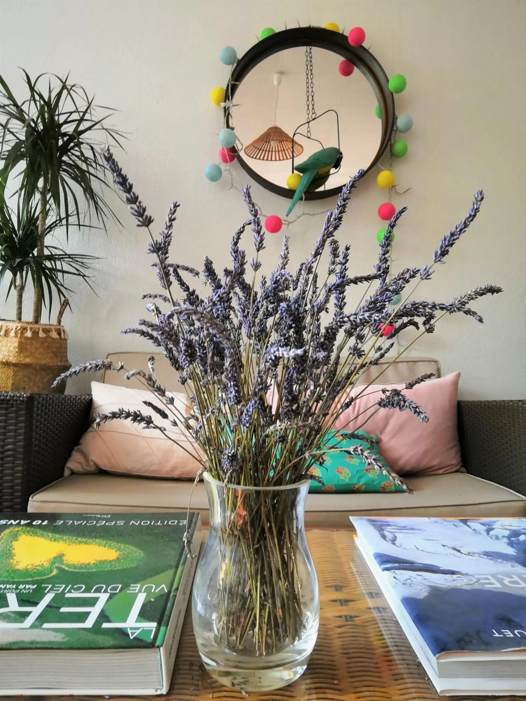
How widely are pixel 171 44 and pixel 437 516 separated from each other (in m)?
2.16

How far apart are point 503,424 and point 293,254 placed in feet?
3.53

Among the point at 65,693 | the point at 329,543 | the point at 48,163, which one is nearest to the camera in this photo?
the point at 65,693

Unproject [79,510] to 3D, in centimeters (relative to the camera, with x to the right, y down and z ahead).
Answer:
(-48, 42, 126)

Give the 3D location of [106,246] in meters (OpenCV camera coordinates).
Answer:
(-0.69, -0.46, 2.11)

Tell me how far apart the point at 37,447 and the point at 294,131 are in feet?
5.41

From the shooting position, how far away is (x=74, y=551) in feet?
2.18

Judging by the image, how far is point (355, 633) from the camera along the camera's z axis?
58 centimetres

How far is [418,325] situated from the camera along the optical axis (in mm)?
452

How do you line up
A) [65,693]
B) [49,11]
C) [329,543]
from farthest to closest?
1. [49,11]
2. [329,543]
3. [65,693]

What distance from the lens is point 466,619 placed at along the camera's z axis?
1.76 feet

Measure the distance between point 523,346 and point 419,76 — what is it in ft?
4.32

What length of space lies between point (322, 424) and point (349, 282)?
152 millimetres

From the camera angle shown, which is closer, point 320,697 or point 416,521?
point 320,697

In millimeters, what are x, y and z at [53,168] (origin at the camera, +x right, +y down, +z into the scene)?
(-774, -673, 1773)

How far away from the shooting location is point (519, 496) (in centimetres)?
136

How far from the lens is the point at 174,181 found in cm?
212

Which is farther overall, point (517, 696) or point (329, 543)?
point (329, 543)

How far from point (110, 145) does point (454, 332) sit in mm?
1719

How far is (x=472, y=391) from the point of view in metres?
2.19

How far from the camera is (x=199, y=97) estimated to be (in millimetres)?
2111

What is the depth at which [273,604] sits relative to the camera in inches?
18.6

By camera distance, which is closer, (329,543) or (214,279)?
(214,279)
